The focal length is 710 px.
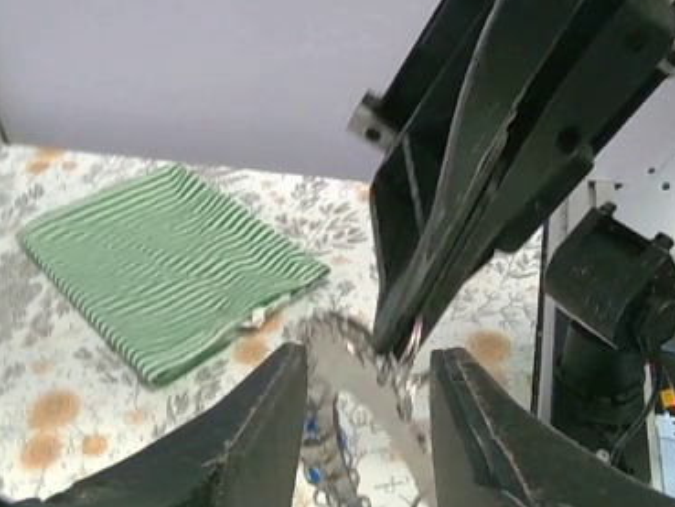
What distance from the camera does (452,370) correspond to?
0.124 metres

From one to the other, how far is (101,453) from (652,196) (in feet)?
1.423

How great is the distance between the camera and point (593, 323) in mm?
474

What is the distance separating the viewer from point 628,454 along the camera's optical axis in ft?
1.639

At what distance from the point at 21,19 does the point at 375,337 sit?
0.831 m

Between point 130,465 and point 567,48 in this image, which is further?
point 567,48

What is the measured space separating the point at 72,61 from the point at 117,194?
216mm

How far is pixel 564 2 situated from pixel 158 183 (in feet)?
2.157

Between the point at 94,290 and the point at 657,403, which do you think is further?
the point at 94,290

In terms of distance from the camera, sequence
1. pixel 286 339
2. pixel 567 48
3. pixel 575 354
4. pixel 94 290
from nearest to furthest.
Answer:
pixel 567 48 < pixel 575 354 < pixel 286 339 < pixel 94 290

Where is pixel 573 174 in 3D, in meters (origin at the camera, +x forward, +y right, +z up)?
(0.237, 0.080, 0.027)

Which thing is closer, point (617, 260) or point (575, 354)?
point (617, 260)

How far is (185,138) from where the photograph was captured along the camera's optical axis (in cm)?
90.9

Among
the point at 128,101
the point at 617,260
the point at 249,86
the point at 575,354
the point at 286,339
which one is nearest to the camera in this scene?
the point at 617,260

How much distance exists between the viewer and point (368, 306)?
0.650 meters

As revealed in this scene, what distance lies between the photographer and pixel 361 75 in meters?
0.799

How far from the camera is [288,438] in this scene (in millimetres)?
128

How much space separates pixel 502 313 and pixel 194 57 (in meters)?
0.468

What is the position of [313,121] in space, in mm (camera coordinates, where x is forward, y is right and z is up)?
(849, -27, 155)

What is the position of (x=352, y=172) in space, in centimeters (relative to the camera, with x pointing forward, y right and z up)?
(88.2, 1.9, 9.9)

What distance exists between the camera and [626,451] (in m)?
0.502

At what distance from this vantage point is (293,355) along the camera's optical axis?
0.136 metres

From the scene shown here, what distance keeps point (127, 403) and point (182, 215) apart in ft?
0.818
